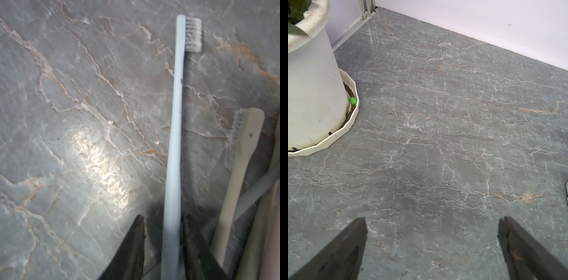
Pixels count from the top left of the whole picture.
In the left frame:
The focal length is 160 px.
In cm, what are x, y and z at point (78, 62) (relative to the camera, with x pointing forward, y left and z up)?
(11.4, 4.1, 5.0)

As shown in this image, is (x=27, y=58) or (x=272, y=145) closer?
(x=272, y=145)

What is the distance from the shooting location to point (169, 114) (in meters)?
0.103

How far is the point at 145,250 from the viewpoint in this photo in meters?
0.106

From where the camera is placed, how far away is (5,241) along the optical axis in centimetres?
12.3

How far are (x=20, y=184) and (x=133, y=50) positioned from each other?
115mm

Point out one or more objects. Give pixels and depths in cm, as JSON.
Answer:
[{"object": "pale blue toothbrush", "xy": [177, 109], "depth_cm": 9.7}]

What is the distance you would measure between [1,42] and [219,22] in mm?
152

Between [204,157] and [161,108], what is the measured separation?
4.2 centimetres

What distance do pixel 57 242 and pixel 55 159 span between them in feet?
0.170

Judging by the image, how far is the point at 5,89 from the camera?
0.123 m

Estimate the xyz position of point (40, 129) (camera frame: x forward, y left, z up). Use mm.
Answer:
(119, 67, 7)

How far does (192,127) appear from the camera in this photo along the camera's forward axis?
0.328ft

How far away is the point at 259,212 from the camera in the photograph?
0.090 meters

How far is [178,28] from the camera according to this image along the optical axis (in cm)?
9.9

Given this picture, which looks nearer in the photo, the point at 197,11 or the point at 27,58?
the point at 197,11

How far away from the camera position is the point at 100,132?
11.1 centimetres
